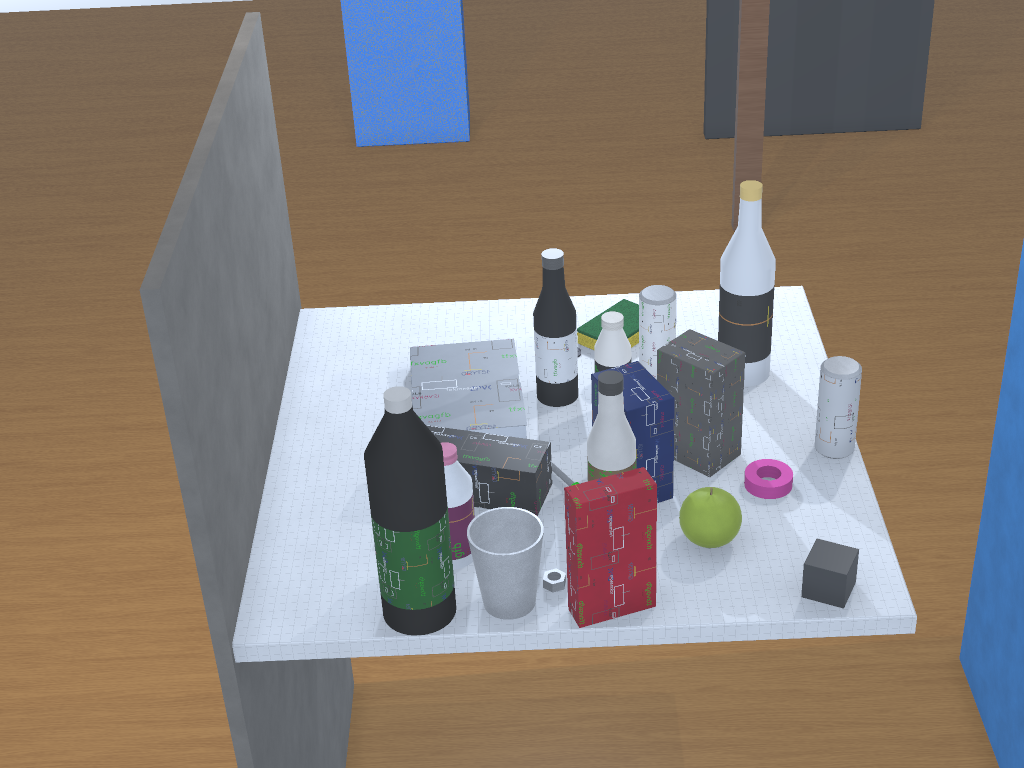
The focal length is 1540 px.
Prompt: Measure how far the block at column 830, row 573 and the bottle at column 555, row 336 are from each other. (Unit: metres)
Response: 0.5 m

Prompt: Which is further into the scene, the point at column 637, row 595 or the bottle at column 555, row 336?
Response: the bottle at column 555, row 336

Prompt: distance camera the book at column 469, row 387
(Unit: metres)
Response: 2.2 m

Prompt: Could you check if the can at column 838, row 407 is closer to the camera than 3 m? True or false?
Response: true

